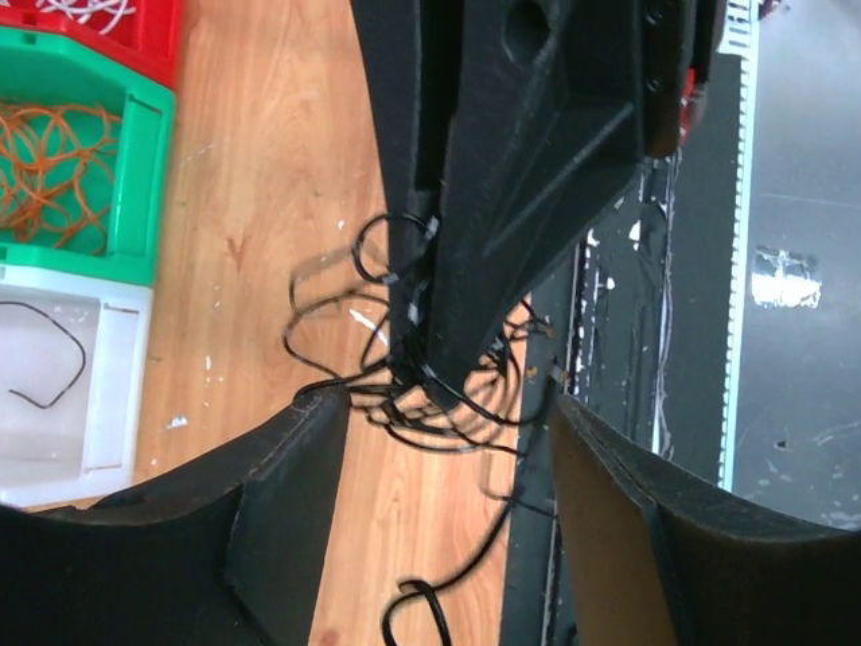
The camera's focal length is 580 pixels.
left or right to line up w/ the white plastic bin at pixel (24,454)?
I'd say left.

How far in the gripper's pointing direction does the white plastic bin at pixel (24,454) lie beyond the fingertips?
The white plastic bin at pixel (24,454) is 0.080m ahead.

